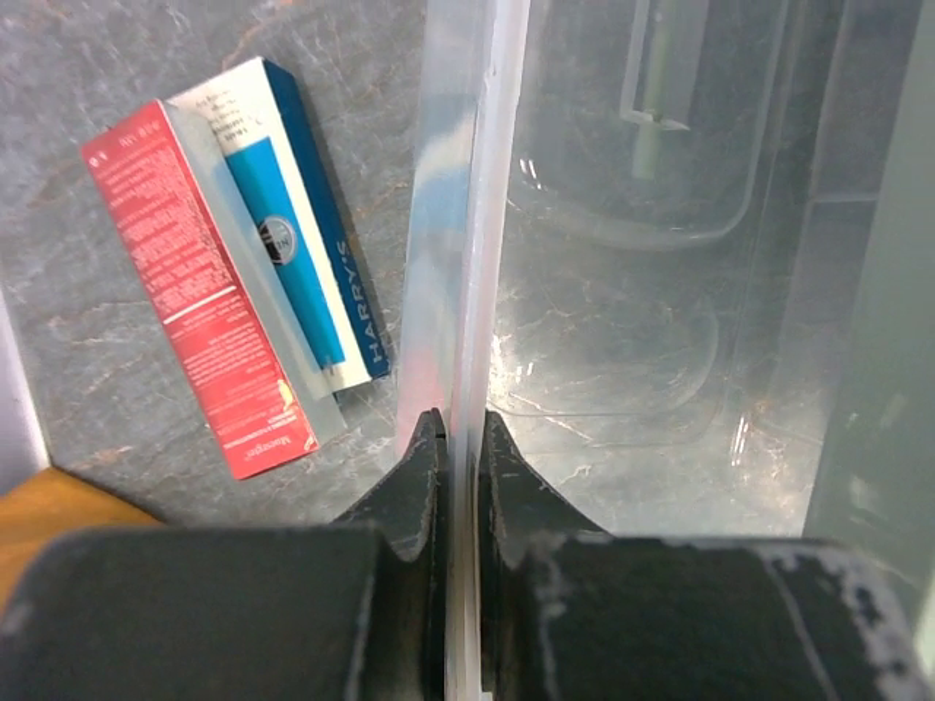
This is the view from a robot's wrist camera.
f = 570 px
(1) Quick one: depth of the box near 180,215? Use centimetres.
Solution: about 28.8 cm
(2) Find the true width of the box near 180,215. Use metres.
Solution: about 0.063 m
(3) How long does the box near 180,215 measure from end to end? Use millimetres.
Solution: about 191 mm
